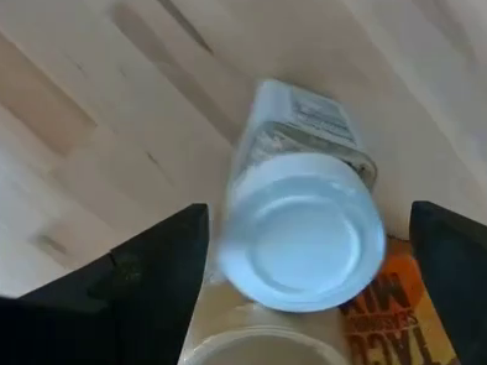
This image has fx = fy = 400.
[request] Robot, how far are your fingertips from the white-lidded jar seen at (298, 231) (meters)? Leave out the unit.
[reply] 0.008
